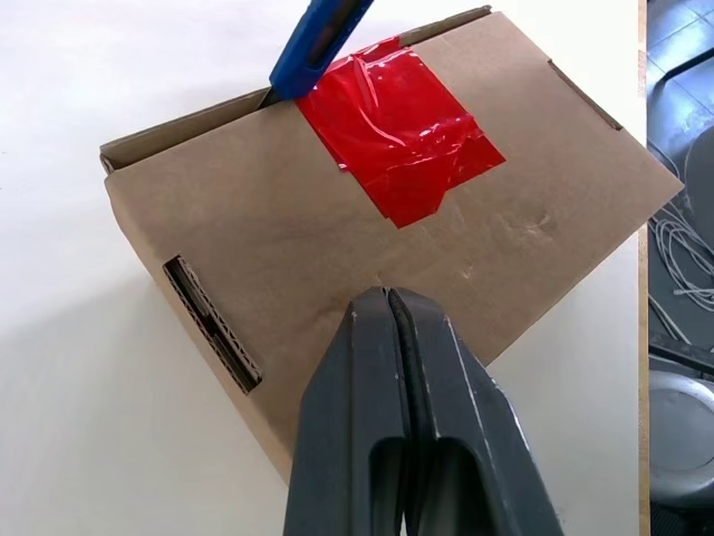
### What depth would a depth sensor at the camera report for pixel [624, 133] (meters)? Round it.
0.15

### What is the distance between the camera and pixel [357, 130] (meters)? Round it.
0.13

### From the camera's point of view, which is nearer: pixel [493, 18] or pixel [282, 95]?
pixel [282, 95]

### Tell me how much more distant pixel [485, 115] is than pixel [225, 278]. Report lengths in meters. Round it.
0.04

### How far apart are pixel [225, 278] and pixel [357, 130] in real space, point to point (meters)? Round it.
0.06

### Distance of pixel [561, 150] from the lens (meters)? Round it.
0.14

